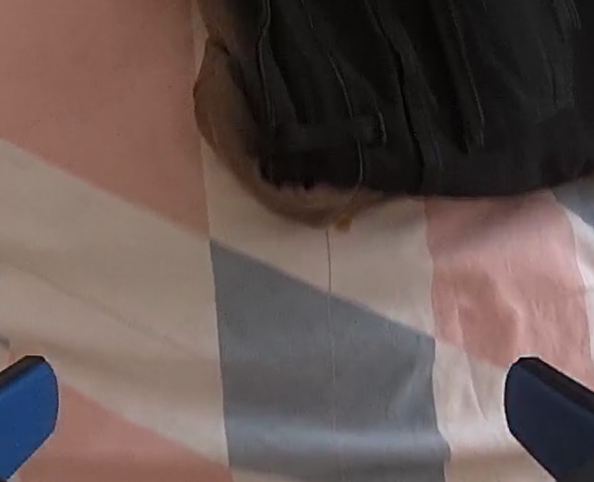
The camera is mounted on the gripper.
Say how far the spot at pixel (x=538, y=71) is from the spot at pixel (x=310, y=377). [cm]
21.6 centimetres
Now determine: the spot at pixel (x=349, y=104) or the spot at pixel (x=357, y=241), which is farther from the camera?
the spot at pixel (x=357, y=241)
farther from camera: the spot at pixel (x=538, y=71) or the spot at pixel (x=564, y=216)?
the spot at pixel (x=564, y=216)
